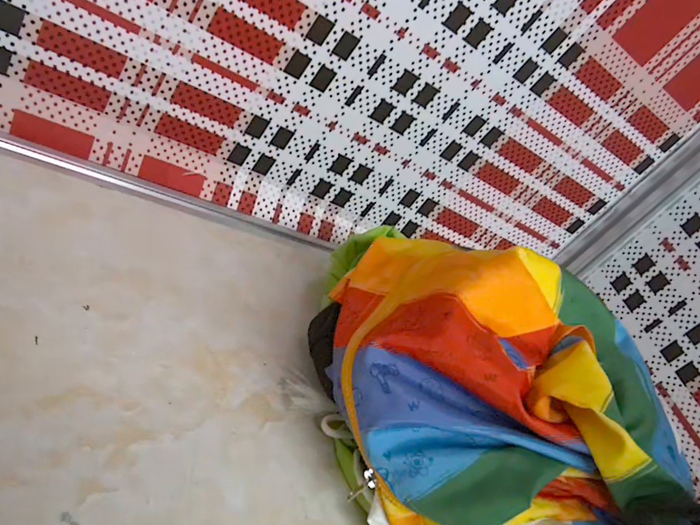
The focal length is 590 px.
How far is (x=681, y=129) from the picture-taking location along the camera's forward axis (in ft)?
2.639

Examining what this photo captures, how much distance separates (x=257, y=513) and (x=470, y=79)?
0.461 metres

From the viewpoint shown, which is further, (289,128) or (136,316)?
(289,128)

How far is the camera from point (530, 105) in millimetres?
700

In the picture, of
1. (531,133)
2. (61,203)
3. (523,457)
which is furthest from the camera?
(531,133)

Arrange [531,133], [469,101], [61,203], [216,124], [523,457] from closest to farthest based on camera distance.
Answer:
[523,457] < [61,203] < [216,124] < [469,101] < [531,133]

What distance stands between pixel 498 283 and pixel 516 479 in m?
0.121

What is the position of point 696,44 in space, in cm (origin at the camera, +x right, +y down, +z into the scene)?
(35.5, -20.4, 71.1)

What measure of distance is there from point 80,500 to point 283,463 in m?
0.154

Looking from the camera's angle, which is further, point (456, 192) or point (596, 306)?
point (456, 192)

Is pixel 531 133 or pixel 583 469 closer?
pixel 583 469

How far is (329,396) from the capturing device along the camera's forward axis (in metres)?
0.476

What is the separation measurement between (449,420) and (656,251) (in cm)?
58.1

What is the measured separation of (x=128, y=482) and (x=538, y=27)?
1.768 ft

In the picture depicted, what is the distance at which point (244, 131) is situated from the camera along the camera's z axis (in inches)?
23.52

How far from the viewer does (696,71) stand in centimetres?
74.0

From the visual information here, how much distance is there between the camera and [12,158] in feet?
1.457

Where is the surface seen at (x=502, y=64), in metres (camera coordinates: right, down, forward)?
(0.146, -0.177, 0.649)

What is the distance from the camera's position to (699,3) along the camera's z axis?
67.3 cm

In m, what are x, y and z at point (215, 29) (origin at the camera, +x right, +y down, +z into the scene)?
(-0.115, -0.177, 0.515)

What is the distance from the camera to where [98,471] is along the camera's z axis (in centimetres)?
31.7

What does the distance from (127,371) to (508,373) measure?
0.248 meters

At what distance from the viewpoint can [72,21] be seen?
46.6cm
